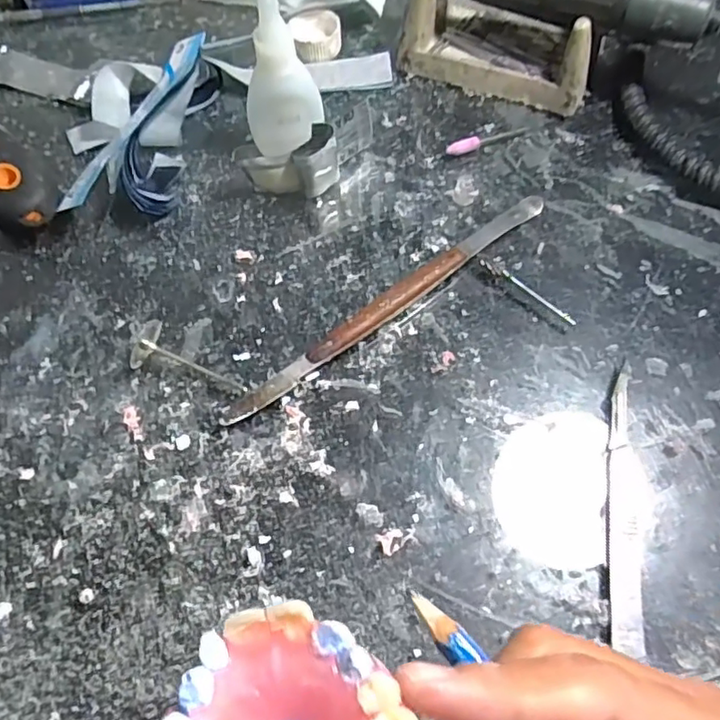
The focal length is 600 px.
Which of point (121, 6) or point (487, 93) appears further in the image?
point (121, 6)

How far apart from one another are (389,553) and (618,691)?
0.100m

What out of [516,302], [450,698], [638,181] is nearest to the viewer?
[450,698]

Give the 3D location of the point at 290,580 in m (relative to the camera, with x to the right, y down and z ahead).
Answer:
(-0.024, 0.078, 0.212)

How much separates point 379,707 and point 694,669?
13.4 cm

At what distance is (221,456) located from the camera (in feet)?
0.762

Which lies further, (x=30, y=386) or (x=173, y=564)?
(x=30, y=386)

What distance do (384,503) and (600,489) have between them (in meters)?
0.080

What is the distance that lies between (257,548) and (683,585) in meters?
0.149

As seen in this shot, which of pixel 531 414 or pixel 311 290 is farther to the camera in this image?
pixel 311 290

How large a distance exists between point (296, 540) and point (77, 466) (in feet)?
0.297

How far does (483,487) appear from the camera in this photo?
22.5 centimetres

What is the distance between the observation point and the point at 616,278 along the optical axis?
0.268m

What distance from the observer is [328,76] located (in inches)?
12.96

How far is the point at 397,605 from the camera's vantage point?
8.21 inches

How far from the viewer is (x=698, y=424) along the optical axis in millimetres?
235

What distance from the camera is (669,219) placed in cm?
28.1

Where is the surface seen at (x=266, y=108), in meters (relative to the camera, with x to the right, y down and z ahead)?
(-0.043, -0.115, 0.276)

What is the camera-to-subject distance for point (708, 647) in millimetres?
198

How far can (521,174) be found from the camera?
297mm

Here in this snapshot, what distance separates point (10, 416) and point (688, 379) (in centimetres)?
27.5

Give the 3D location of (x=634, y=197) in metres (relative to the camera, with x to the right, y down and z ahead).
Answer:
(0.132, -0.078, 0.287)

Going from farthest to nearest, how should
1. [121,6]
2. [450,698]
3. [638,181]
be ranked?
1. [121,6]
2. [638,181]
3. [450,698]
